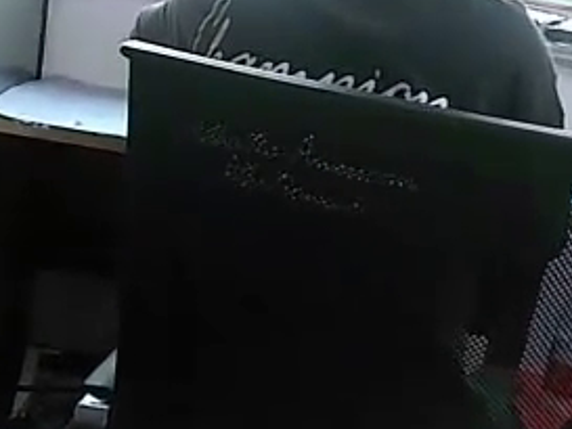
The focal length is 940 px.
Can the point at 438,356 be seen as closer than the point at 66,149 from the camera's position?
Yes

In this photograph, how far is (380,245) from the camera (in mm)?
669

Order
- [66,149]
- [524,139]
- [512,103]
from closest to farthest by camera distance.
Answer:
1. [524,139]
2. [512,103]
3. [66,149]

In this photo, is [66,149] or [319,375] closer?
[319,375]

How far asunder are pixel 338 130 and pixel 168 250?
6.14 inches

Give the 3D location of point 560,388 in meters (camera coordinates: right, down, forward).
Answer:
(0.212, 0.135, 0.734)

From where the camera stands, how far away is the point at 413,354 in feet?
2.354

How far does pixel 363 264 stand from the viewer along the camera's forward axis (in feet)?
2.222

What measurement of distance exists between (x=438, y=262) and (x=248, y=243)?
136 mm

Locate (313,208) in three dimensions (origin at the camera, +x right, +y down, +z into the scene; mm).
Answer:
(19, -4, 659)

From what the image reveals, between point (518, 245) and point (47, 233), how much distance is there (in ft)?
4.980

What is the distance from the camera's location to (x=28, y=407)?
187.2 cm

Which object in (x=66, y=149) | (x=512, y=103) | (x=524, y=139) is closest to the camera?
(x=524, y=139)

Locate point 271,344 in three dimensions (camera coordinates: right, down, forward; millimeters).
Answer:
(-11, 99, 717)

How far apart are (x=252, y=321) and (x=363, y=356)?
90 mm

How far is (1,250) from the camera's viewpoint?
1.860 m

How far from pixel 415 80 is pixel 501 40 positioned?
95 mm

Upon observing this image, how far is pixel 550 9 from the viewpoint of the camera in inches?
92.91

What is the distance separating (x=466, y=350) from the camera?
0.720 meters

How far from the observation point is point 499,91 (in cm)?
92.5

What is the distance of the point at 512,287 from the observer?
699 millimetres

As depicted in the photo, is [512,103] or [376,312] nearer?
[376,312]

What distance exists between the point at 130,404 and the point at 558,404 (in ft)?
1.110
